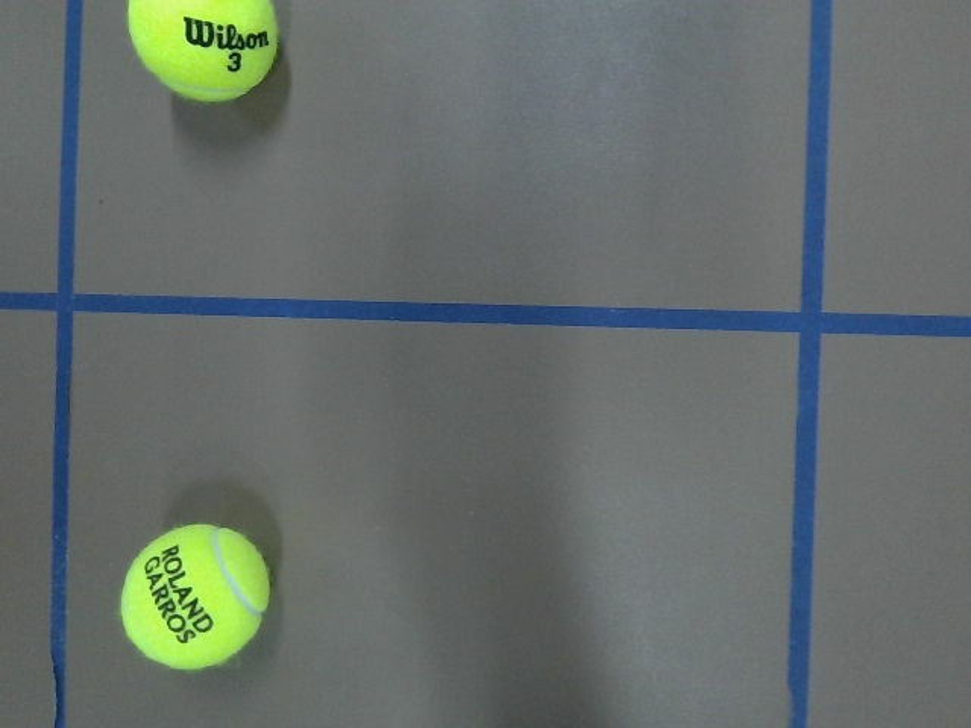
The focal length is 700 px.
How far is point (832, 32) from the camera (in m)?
0.340
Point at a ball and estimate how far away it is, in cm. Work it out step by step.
Location: (197, 584)
Endpoints: (129, 569), (260, 622)
Apparent size = √((260 - 129)² + (622 - 569)²) = 141 px
Physical size ≈ 6.7 cm
Distance = focal length · physical size / apparent size = 700 · 6.7 / 141 = 33.3 cm
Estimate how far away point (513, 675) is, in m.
0.368
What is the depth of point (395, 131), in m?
0.369
